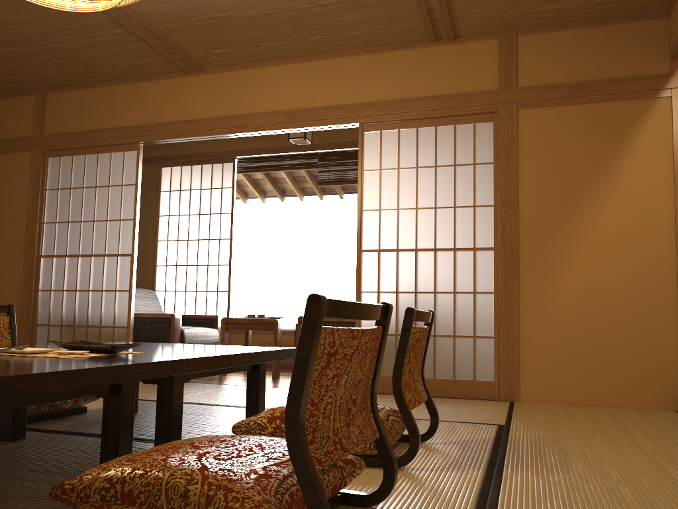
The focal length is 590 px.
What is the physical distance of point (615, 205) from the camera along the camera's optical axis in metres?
3.72

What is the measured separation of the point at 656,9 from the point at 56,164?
800 cm

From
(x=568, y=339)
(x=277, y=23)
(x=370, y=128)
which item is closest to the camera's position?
(x=568, y=339)

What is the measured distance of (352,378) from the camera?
137 cm

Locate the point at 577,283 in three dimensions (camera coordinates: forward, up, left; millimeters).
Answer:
(3745, -109, -1519)

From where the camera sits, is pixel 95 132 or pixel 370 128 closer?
pixel 370 128

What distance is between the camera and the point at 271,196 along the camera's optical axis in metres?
8.31

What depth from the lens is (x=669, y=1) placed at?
3629 millimetres

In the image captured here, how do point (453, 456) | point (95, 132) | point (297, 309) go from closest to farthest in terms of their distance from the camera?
point (453, 456) → point (95, 132) → point (297, 309)

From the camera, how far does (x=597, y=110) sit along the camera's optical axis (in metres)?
3.81

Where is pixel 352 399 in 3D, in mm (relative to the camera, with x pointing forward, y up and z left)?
(1392, -317, -32)

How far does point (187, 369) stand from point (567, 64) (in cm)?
325

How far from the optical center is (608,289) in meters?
3.69

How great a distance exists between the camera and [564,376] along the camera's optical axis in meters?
3.71

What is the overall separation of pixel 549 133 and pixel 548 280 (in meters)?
0.97

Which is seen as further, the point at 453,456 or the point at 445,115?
the point at 445,115

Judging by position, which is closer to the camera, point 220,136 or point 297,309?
point 220,136

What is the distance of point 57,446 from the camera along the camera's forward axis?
7.26ft

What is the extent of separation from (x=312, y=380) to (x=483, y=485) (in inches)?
34.6

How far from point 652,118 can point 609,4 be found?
761 millimetres

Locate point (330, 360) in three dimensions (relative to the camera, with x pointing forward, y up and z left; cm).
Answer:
(126, -20, 2)

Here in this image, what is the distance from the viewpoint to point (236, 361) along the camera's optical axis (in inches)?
90.7

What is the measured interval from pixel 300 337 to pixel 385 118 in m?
3.31
